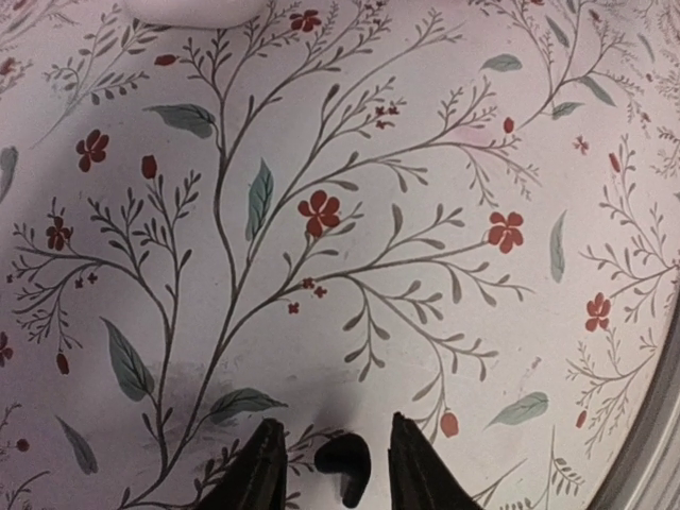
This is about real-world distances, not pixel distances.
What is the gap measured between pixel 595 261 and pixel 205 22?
0.650 ft

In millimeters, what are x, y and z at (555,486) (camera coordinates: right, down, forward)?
(100, 108, 121)

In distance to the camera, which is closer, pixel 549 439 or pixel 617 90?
pixel 549 439

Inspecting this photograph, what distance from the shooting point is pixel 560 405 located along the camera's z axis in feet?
0.41

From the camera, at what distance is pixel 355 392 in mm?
118

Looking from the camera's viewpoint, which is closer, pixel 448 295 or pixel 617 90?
pixel 448 295

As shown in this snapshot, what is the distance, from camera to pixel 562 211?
13.8cm

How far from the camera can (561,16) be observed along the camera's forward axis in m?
0.16

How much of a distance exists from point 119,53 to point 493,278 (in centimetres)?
18.5

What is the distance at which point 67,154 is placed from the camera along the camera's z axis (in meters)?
0.12

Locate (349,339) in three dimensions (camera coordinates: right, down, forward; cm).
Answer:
(0.4, 3.0, 12.1)

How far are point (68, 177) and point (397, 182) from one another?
0.428 feet

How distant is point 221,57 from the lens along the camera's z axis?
129 mm

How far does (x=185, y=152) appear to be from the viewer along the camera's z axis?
0.12 metres

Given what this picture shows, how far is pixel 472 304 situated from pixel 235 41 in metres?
0.14

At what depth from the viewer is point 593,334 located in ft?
0.43

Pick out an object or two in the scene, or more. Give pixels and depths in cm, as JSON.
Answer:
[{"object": "floral cloth", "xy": [446, 159], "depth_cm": 13.4}]
